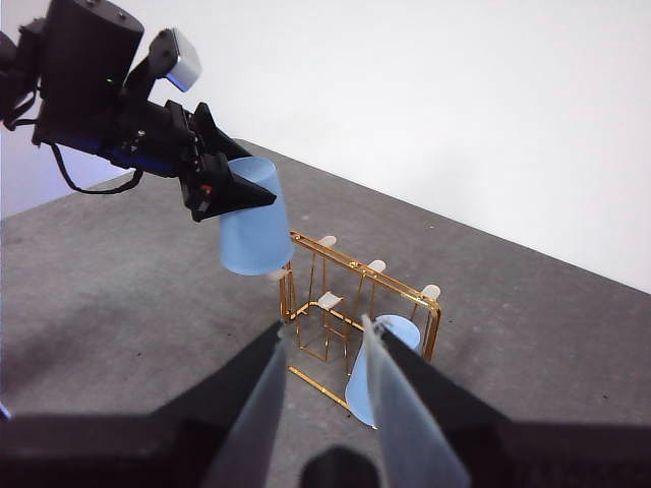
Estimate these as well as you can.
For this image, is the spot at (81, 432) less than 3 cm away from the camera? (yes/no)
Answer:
no
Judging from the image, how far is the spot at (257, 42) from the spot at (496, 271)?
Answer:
70.3 cm
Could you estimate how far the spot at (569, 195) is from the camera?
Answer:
79.5 cm
